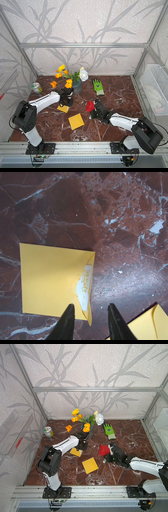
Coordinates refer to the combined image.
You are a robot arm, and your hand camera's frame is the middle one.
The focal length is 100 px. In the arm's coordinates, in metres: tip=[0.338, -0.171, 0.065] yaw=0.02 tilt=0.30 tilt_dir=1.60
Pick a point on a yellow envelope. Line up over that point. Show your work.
Yellow envelope: at (51, 280)
Spot straight below the gripper: (91, 283)
Gap right in the picture ≈ -0.062 m
Gap up in the picture ≈ 0.004 m
Picture right, in the arm's axes = (cos(yaw), sin(yaw)) = (cos(0.02), sin(0.02)) = (1.000, 0.020)
Picture up, in the arm's axes = (-sin(yaw), cos(yaw)) = (-0.020, 1.000)
Move = gap right × picture right + gap up × picture up = -0.062 × (1.000, 0.020) + 0.004 × (-0.020, 1.000) = (-0.062, 0.003) m
New position = tip + move = (0.338, -0.171) + (-0.062, 0.003) = (0.276, -0.168) m
Distance to move = √((-0.062)² + 0.003²) = 0.062 m
Lined up before the move (within 0.02 m)? 0.062 ≥ 0.02, so no
